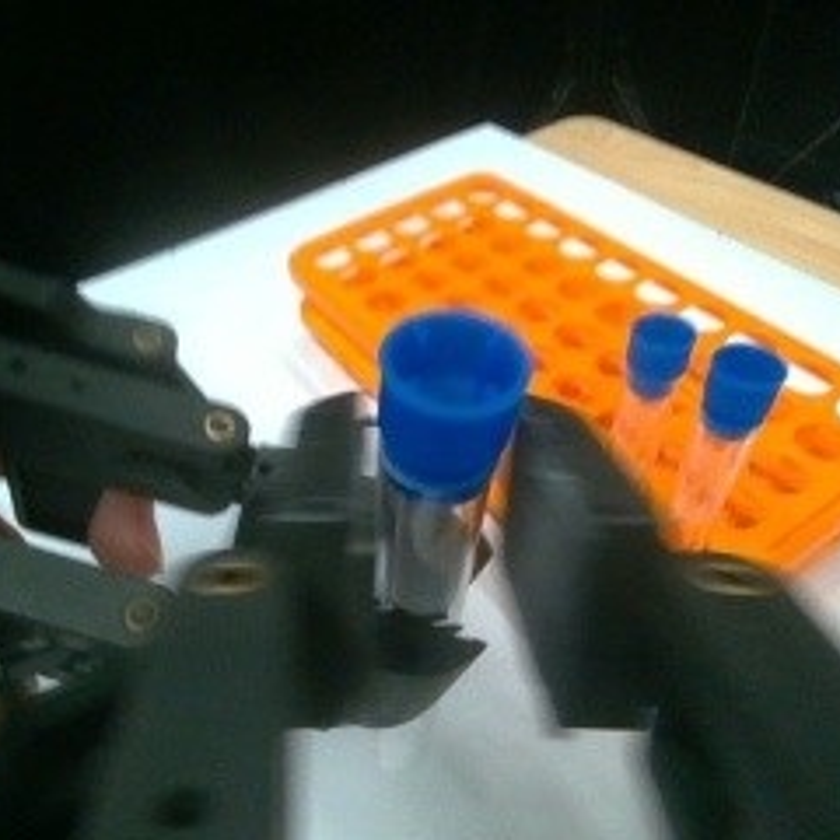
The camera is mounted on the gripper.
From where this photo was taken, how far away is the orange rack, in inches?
roughly 13.8 in
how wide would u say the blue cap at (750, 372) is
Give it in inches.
roughly 0.6 in
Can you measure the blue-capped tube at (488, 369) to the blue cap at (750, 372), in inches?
roughly 4.9 in
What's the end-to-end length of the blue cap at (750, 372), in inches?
roughly 0.8 in
